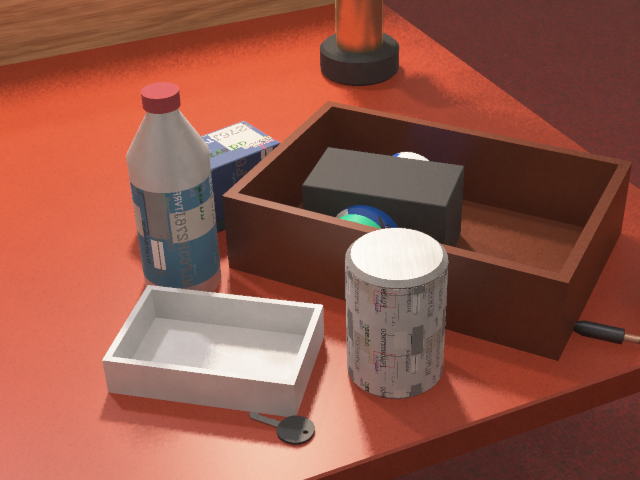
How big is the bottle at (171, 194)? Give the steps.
Actual size ≈ 17.5 cm
Endpoints: (160, 82), (181, 288)
Apparent size = √((181 − 160)² + (288 − 82)²) = 207 px
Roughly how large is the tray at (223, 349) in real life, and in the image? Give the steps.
Actual size ≈ 15.2 cm
Endpoints: (117, 335), (314, 362)
Apparent size = √((314 − 117)² + (362 − 335)²) = 199 px
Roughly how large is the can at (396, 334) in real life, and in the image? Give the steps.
Actual size ≈ 12.6 cm
Endpoints: (396, 228), (396, 398)
Apparent size = 398 − 228 = 170 px
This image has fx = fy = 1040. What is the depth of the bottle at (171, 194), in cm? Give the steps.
Depth = focal length × actual size ÷ apparent size = 1040 × 17.5 ÷ 207 = 87.9 cm
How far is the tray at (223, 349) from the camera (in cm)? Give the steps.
Depth = focal length × actual size ÷ apparent size = 1040 × 15.2 ÷ 199 = 79.4 cm
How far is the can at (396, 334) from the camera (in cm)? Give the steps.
Depth = focal length × actual size ÷ apparent size = 1040 × 12.6 ÷ 170 = 77.1 cm
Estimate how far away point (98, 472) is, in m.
0.728
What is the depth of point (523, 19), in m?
3.364
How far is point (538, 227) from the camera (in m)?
0.966
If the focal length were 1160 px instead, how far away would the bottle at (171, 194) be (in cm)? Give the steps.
Depth = focal length × actual size ÷ apparent size = 1160 × 17.5 ÷ 207 = 98.1 cm
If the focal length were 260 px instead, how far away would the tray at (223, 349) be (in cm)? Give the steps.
Depth = focal length × actual size ÷ apparent size = 260 × 15.2 ÷ 199 = 19.9 cm
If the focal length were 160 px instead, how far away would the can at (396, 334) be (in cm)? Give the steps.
Depth = focal length × actual size ÷ apparent size = 160 × 12.6 ÷ 170 = 11.9 cm
